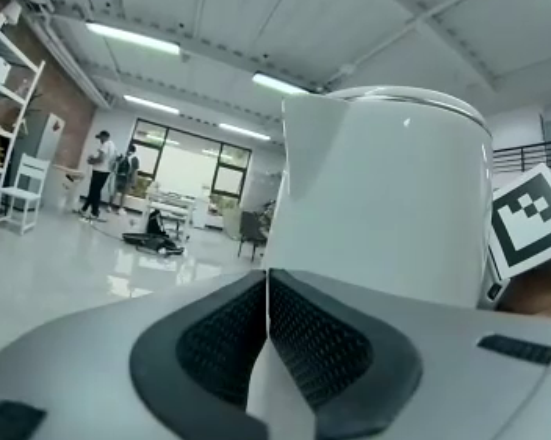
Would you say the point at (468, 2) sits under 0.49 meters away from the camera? Nope.
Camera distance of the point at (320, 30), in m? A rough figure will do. 2.0 meters.
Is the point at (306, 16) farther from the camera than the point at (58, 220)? Nope.
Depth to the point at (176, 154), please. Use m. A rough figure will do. 4.5 meters.
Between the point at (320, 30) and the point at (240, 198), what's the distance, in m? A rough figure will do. 3.6 meters.
